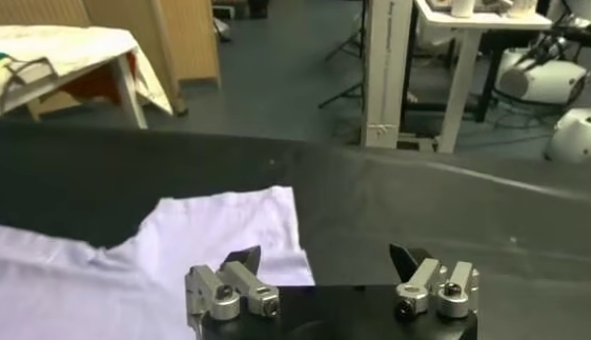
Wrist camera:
[request] Give me the range from the camera to the surface at (355, 42). In m, please.
[reply] approximately 3.415 m
[request] Could you work out the distance between the surface at (276, 71) and the surface at (106, 66)? In m, please.
[reply] approximately 1.959 m
[request] The surface at (319, 155) further away than the surface at (513, 259)? (yes/no)
[reply] yes
[request] Estimate the distance between the camera and the surface at (507, 262). In m, please.
[reply] approximately 0.310 m
[request] Please determine how far apart the surface at (507, 262) and the surface at (39, 79) are. In m, please.
[reply] approximately 0.998 m
[request] Compute the norm of the vector from the surface at (319, 155) to the surface at (355, 42). In m, please.
[reply] approximately 3.251 m
